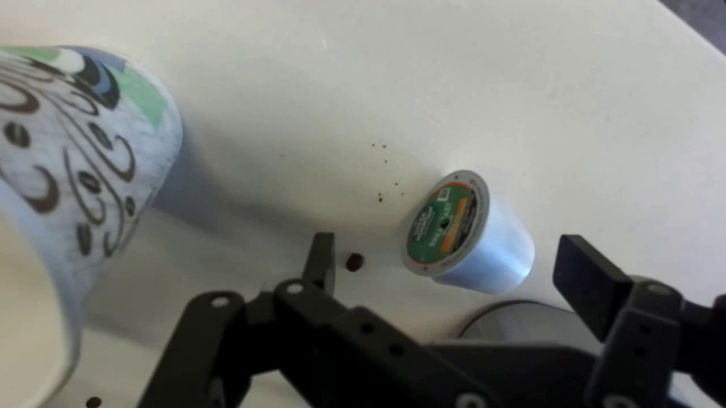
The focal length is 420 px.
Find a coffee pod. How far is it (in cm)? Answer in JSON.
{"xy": [473, 244], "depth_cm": 15.6}
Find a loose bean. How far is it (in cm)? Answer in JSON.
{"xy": [354, 262], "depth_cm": 21.5}
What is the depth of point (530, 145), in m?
0.193
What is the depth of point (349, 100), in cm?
17.9
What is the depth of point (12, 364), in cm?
9.5
